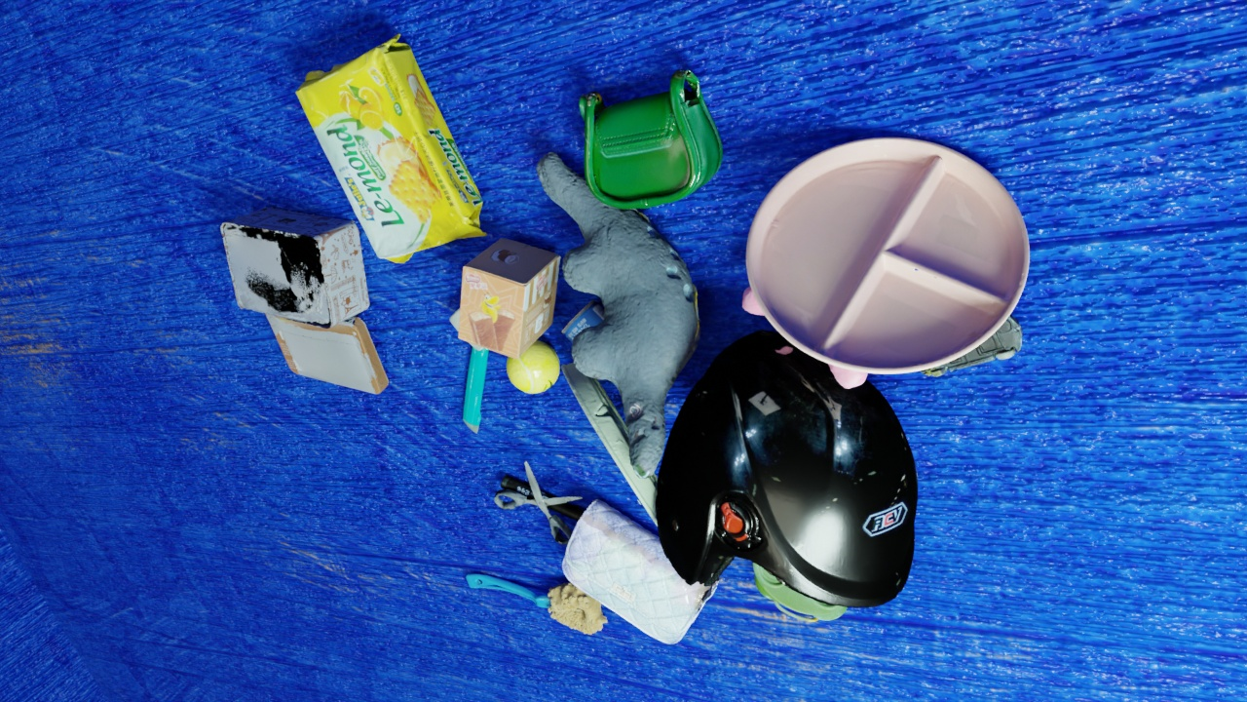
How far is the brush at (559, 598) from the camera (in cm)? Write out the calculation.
Opposite edges: (468, 574), (602, 629)
Physical size across the view ≈ 21.4 cm
Size in pixels = √((602 − 468)² + (629 − 574)²) = 145 px
Focal length ≈ 890 px
Distance = focal length × physical size / size in pixels = 890 × 21.4 / 145 = 131.4 cm
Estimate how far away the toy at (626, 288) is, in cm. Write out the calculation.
Opposite edges: (581, 177), (636, 469)
Physical size across the view ≈ 30.8 cm
Size in pixels = √((636 − 581)² + (469 − 177)²) = 297 px
Distance = focal length × physical size / size in pixels = 890 × 30.8 / 297 = 92.3 cm
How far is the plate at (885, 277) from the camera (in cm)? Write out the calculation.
Opposite edges: (746, 261), (1028, 261)
Physical size across the view ≈ 24.0 cm
Size in pixels = 1028 − 746 = 282 px
Distance = focal length × physical size / size in pixels = 890 × 24.0 / 282 = 75.7 cm
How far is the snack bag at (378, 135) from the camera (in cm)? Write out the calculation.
Opposite edges: (351, 60), (439, 245)
Physical size across the view ≈ 23.8 cm
Size in pixels = √((439 − 351)² + (245 − 60)²) = 205 px
Distance = focal length × physical size / size in pixels = 890 × 23.8 / 205 = 103.3 cm
